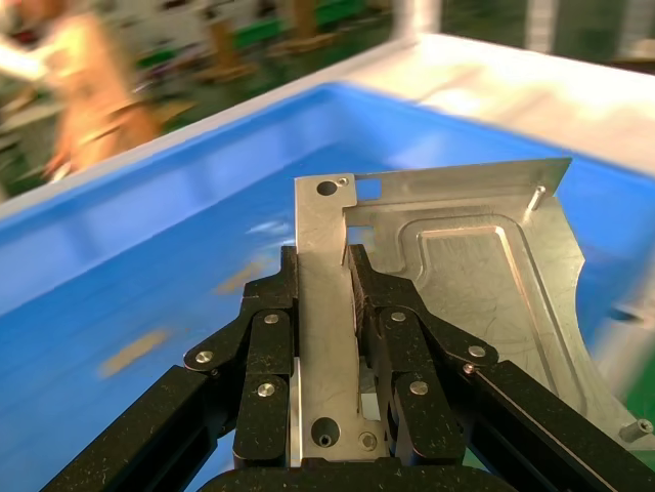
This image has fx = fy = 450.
For the point at (133,231) and the point at (623,112), whose distance to the camera is larger? -> point at (623,112)
what is distance between the point at (447,146) and the point at (314,137)
(Unit: centimeters) -> 16.2
How far apart are the point at (133,231) and the point at (623,112) in real space, point to point in centimeters? -> 59.2
Please determine whether the point at (60,312) is closer to the camera than the point at (460,140). -> Yes
Give me the range from the camera to the point at (447,146). (Unit: centimeters) -> 43.9
Camera-to-point at (314,137) range in centimeters? -> 52.9
how about the point at (32,297), is it farther than 90 cm from the camera -> No
Give me the direct distance from the point at (60,312) to the point at (32,297). (Unit: centimeters) -> 3.8
